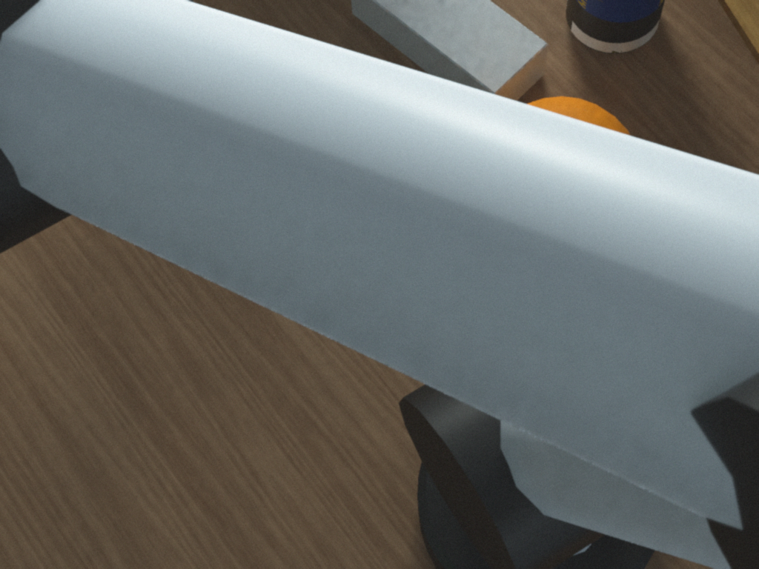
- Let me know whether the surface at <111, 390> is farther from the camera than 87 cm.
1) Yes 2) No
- 2
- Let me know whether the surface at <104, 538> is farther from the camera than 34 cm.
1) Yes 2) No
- 1
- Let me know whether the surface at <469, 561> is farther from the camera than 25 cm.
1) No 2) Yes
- 2
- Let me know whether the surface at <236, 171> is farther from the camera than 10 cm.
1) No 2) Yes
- 2
